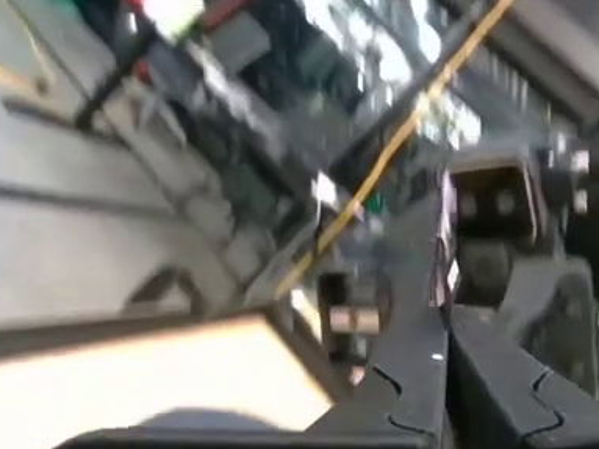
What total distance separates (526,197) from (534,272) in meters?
0.038

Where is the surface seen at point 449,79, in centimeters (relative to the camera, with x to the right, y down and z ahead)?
(98.4, -95.4, 322.1)

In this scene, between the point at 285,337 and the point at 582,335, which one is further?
the point at 285,337

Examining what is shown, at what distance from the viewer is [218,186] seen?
3624 millimetres

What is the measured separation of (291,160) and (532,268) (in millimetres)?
1864

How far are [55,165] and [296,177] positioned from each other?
3.744 feet

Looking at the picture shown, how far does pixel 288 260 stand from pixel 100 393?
5.941 ft

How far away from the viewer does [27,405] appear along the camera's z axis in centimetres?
37.0

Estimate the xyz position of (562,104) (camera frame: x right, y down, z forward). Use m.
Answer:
(1.614, -0.747, 2.914)

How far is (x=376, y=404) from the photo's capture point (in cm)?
6.2

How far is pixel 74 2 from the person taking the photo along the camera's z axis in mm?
4068

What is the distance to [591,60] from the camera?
2.768 m

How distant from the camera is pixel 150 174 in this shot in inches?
119.94

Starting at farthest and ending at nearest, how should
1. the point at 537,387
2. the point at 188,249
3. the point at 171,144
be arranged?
the point at 171,144 → the point at 188,249 → the point at 537,387

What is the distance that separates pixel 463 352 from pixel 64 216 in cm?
228.9

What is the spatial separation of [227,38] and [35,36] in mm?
1132

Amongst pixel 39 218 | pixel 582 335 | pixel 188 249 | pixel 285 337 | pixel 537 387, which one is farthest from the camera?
pixel 188 249

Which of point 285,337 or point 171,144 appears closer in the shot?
point 285,337

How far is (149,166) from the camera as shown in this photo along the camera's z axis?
309.8 centimetres

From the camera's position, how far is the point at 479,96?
10.347 feet

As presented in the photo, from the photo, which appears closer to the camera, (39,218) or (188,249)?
(39,218)

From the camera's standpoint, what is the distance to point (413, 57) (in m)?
3.279

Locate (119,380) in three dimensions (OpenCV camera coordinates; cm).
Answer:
(-14.7, 13.1, 44.6)
